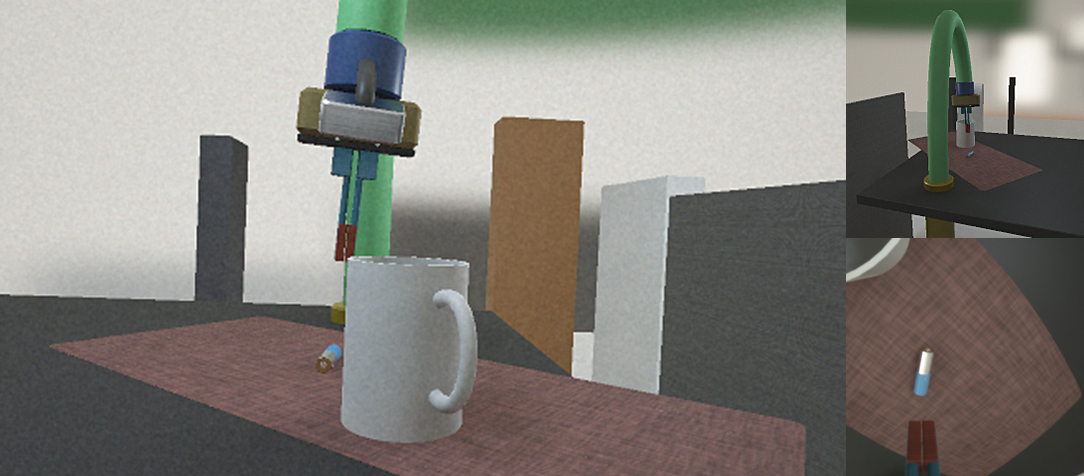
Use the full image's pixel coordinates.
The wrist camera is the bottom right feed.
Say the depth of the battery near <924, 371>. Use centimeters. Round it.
20 centimeters

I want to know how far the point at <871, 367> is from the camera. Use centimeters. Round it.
20 centimeters

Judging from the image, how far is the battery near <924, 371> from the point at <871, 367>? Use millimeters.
56 millimeters

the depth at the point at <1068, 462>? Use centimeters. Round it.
42 centimeters

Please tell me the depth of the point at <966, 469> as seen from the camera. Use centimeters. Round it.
31 centimeters

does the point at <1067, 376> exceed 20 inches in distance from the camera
no

